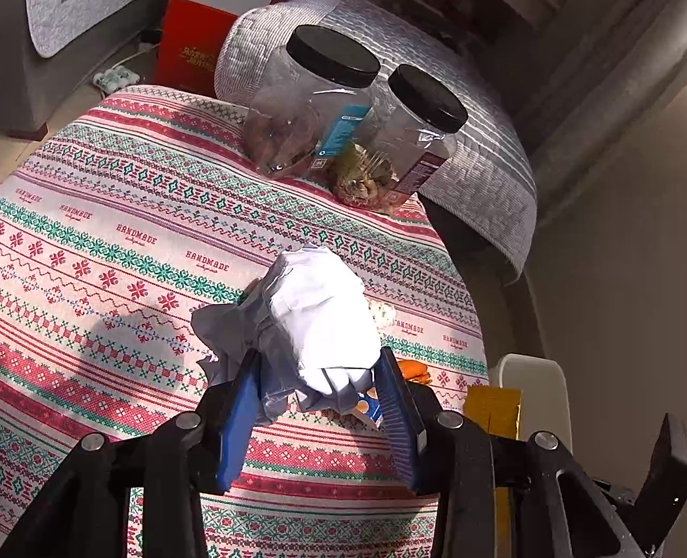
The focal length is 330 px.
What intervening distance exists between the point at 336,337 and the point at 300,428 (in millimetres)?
184

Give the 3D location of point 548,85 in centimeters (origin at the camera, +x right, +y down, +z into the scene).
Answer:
(49.3, -44.9, 56.6)

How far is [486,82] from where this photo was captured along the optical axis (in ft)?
2.270

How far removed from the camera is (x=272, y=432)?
0.240 meters

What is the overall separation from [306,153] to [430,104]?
0.140 m

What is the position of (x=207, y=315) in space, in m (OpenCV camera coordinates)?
(-0.069, 0.019, 0.156)

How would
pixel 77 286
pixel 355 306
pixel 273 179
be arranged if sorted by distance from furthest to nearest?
pixel 273 179
pixel 77 286
pixel 355 306

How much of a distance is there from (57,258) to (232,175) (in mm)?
199

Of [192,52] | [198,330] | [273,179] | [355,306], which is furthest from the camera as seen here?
[192,52]

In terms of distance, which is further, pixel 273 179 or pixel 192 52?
pixel 192 52

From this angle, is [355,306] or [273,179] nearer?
[355,306]

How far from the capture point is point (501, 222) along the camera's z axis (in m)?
0.493

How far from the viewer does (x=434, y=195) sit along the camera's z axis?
1.609 ft

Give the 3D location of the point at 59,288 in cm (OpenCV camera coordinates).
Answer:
(-23.2, 0.9, 19.7)

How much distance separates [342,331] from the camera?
0.348 feet

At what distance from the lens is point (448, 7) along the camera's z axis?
0.820m

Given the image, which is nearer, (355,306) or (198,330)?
(355,306)

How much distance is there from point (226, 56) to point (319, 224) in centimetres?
27.4

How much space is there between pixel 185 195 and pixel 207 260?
7.6 cm

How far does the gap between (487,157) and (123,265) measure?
0.487 meters

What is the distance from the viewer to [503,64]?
805mm

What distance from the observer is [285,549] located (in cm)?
19.3

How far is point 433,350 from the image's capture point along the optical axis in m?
0.353
